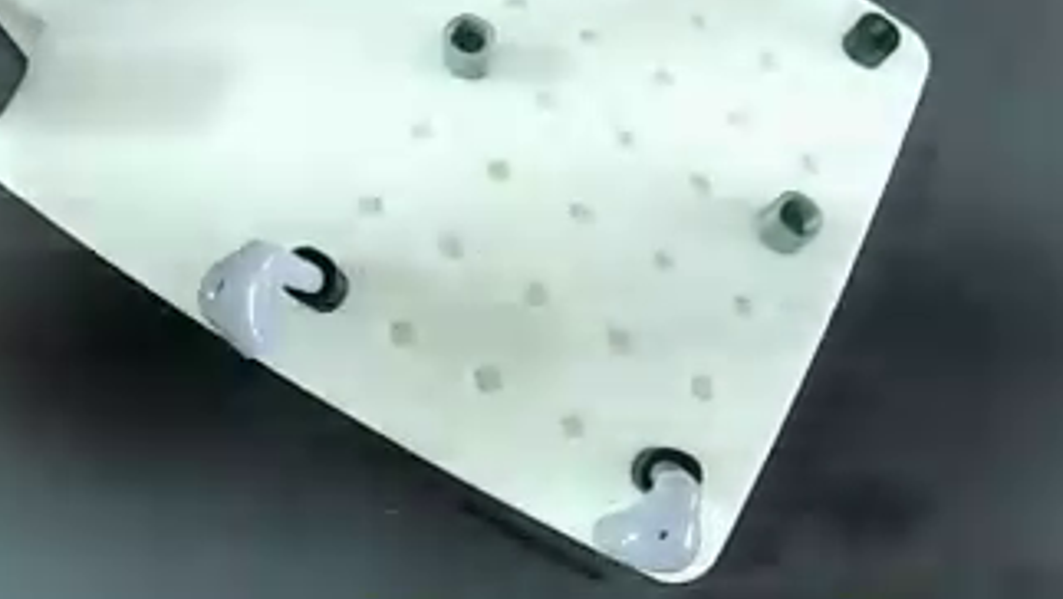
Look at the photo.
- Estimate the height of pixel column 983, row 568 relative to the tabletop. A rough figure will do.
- 0 mm
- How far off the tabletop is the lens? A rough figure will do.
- 147 mm
